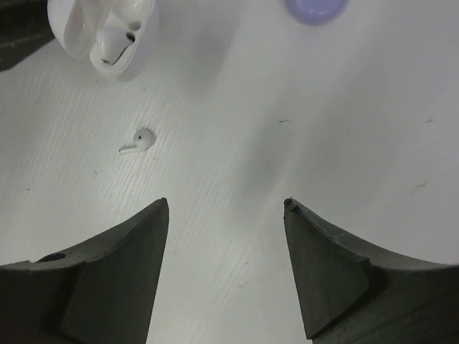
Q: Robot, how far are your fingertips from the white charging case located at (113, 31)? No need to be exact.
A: Around 10 cm
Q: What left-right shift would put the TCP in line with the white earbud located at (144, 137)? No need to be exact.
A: 7 cm left
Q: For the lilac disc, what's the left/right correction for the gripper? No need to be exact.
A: 7 cm right
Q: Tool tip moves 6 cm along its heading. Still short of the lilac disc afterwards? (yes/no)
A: Yes
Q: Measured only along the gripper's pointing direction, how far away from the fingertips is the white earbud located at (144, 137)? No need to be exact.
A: Around 10 cm
